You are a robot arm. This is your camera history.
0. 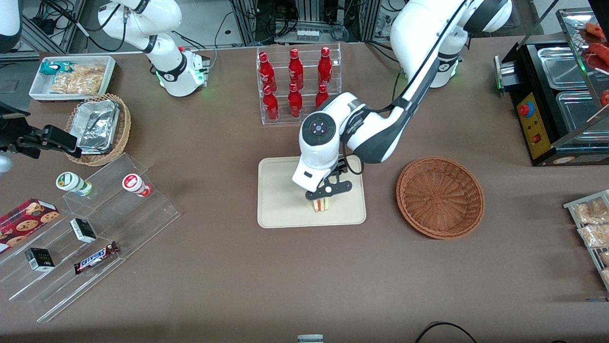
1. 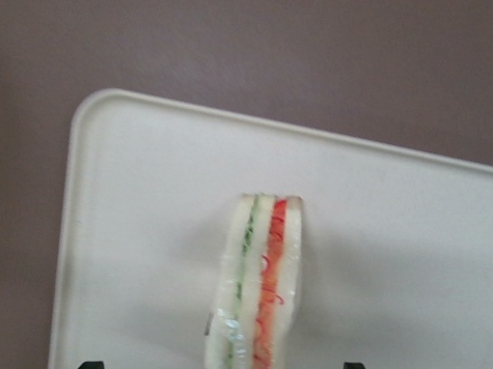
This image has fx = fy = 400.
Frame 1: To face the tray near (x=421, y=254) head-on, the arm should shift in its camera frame up.
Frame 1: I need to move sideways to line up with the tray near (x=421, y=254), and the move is 14.1 cm right.
